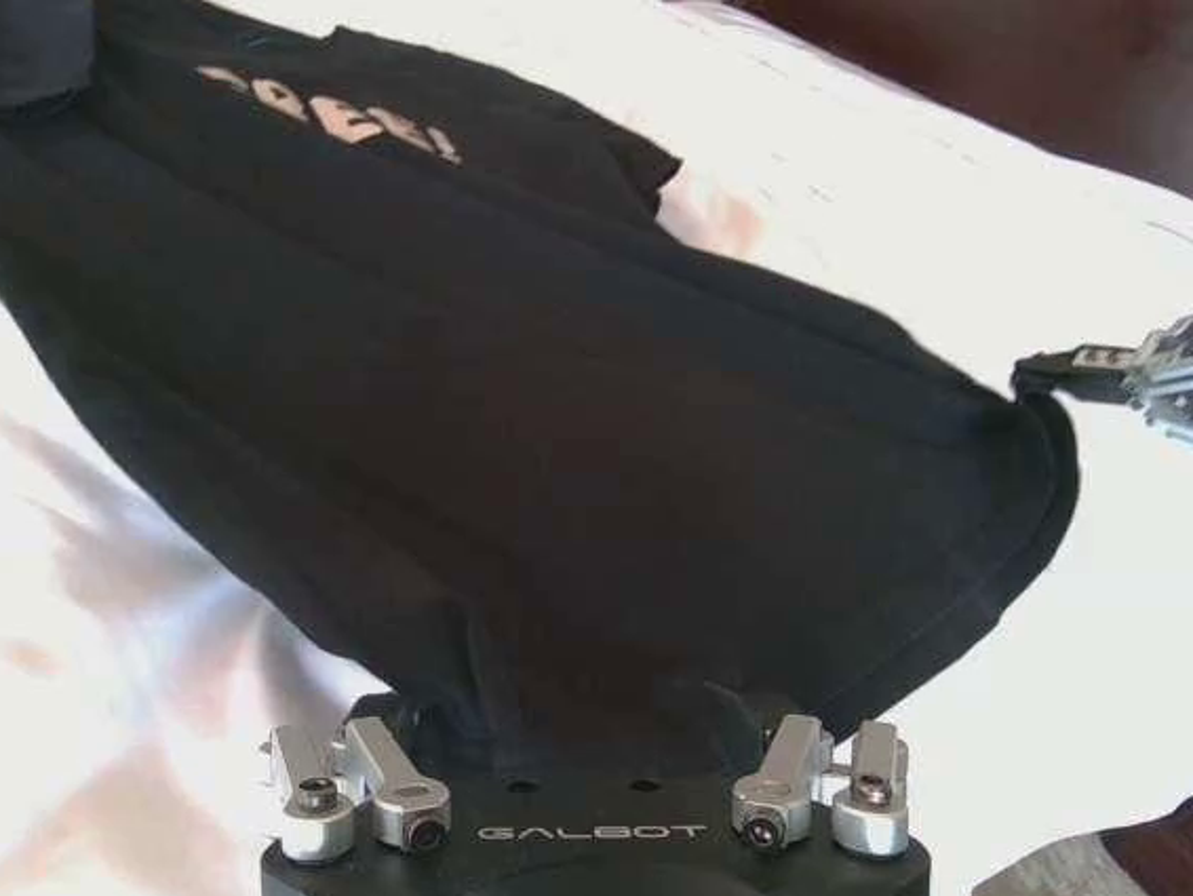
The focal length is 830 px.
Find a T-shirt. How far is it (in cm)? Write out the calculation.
Location: (595, 479)
Edges: (17, 108), (917, 684)
Size in the image = √((917 − 17)² + (684 − 108)²) = 1069 px
Physical size ≈ 44.9 cm
Depth = focal length × physical size / size in the image = 830 × 44.9 / 1069 = 34.9 cm
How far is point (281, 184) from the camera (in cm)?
41.1
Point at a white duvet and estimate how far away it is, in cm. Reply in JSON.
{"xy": [66, 684], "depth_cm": 18.3}
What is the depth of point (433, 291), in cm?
39.0
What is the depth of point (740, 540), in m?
0.317
